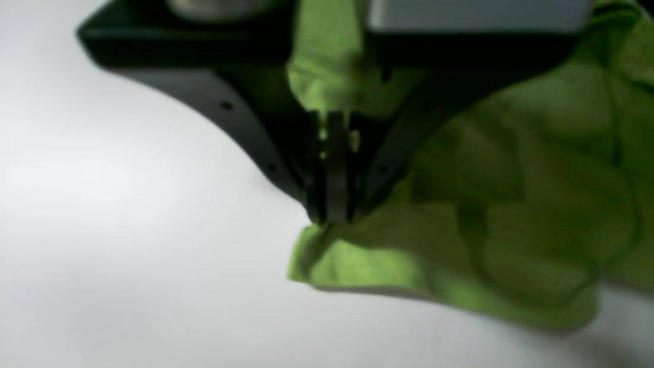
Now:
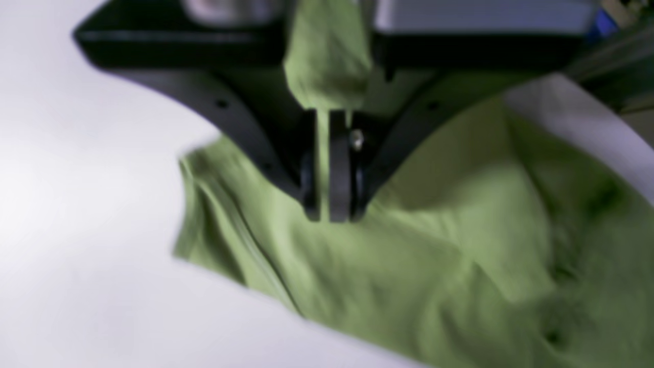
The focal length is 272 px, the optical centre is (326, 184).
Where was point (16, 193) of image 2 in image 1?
out of view
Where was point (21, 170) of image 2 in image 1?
out of view
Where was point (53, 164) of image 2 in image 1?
out of view
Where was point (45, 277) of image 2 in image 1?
[58, 25]
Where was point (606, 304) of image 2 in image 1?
out of view
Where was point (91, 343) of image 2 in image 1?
[70, 92]
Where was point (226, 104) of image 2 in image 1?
on the gripper
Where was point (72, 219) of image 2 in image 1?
out of view
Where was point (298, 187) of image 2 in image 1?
on the gripper
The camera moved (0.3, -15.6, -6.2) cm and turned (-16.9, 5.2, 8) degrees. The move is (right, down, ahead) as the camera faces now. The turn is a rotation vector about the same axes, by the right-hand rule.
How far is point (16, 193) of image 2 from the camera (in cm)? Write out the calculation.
Same point in image 1: out of view, so can't triangulate
Depth ≈ 16.4 cm
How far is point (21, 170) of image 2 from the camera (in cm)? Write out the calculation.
Same point in image 1: out of view, so can't triangulate
Depth ≈ 16.5 cm
